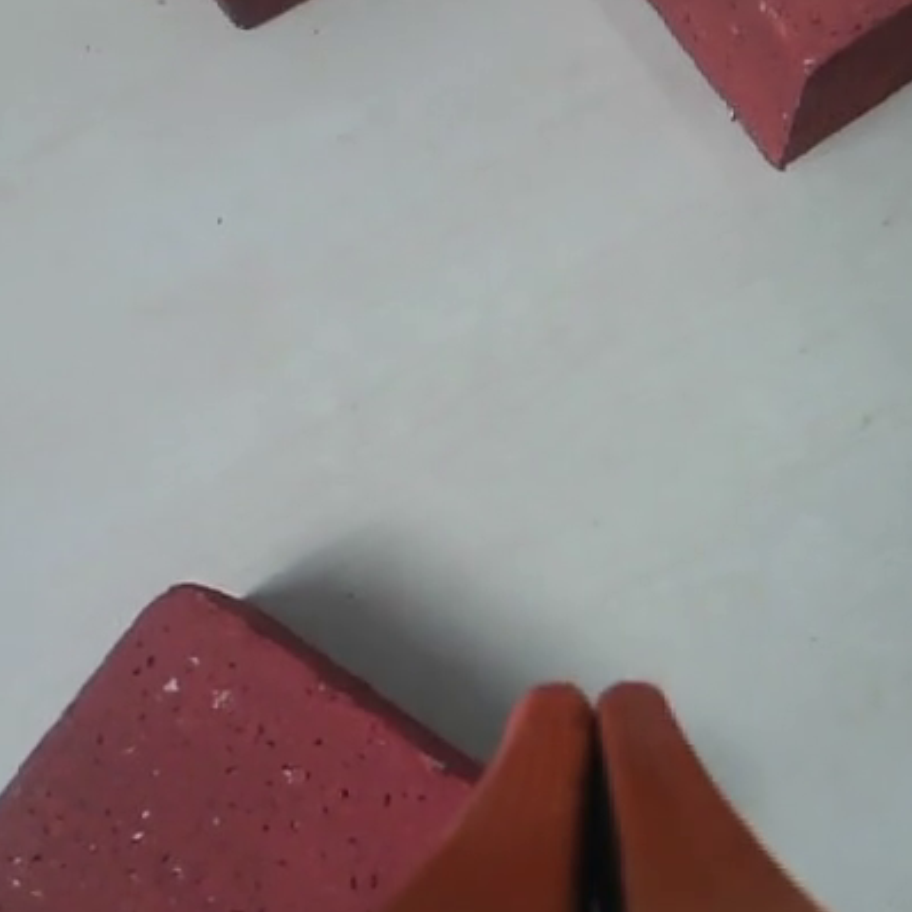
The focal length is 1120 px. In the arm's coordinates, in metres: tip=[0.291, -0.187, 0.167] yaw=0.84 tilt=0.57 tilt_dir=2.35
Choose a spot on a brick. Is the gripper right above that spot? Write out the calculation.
Brick: pixel (225, 805)
Going straight down, the gripper lands at: (559, 741)
Gap right in the picture ≈ -0.073 m
Gap up in the picture ≈ -0.013 m
Picture right, in the arm's axes = (cos(yaw), sin(yaw)) = (cos(0.84), sin(0.84)) = (0.667, 0.745)
Picture up, in the arm's axes = (-sin(yaw), cos(yaw)) = (-0.745, 0.667)
Move = gap right * picture right + gap up * picture up = -0.073 * (0.667, 0.745) + (-0.013) * (-0.745, 0.667) = (-0.039, -0.063) m
Target = tip + move = (0.291, -0.187) + (-0.039, -0.063) = (0.252, -0.250) m
Distance to move = sqrt((-0.039)^2 + (-0.063)^2) = 0.074 m
Lined up (within 0.02 m)? 0.074 >= 0.02, so no
